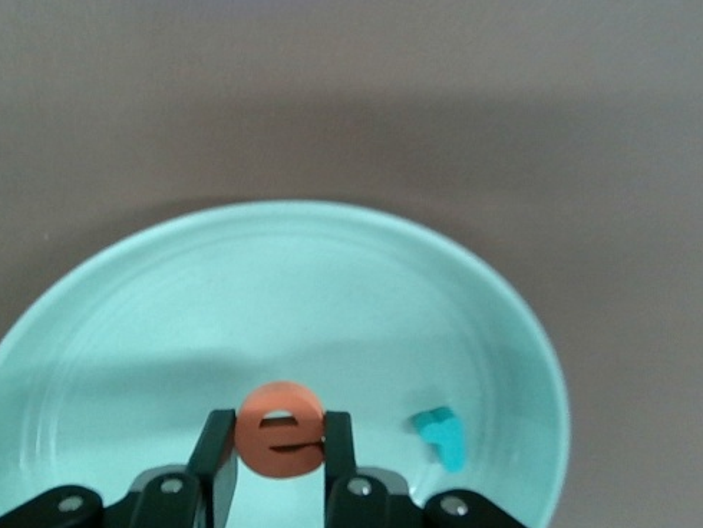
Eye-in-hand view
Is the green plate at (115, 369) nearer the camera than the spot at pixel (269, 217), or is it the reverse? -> The spot at pixel (269, 217)
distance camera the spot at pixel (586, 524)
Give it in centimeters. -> 25.2 cm
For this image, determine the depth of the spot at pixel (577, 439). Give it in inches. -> 9.2 in
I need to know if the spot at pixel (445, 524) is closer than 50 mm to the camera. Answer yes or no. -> No
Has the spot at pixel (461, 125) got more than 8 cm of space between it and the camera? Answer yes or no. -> Yes
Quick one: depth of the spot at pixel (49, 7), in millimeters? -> 146 mm
